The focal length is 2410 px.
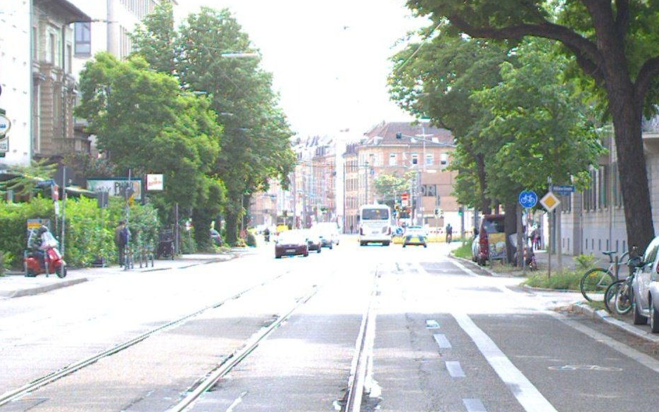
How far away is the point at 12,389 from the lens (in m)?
21.8

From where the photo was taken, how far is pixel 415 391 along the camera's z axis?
2189 cm

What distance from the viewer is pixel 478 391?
21.6 meters

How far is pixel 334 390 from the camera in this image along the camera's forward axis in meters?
21.6

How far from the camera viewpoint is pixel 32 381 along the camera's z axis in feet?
75.1

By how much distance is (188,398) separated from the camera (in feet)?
68.5
